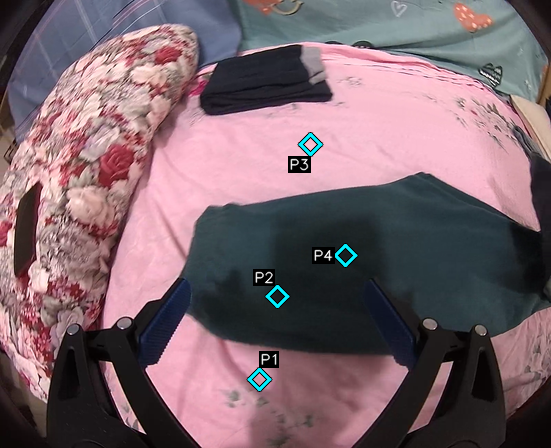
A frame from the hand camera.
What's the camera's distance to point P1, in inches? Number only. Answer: 5.5
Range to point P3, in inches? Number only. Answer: 10.6
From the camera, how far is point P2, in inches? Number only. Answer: 6.6
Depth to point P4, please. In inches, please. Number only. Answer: 7.1
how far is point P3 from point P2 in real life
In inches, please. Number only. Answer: 7.8
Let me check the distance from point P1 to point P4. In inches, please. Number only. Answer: 5.2
